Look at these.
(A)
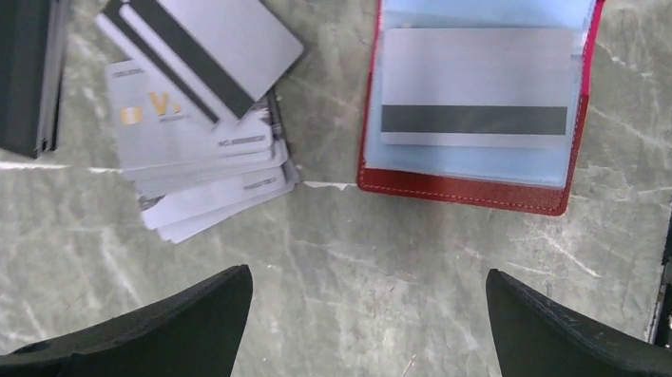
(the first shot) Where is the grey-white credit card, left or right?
Right.

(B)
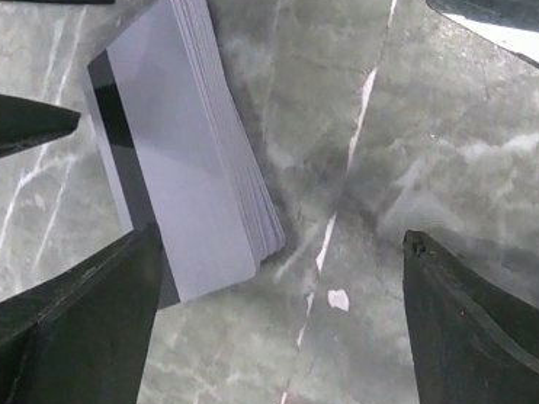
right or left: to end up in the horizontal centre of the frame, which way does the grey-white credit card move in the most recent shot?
Right.

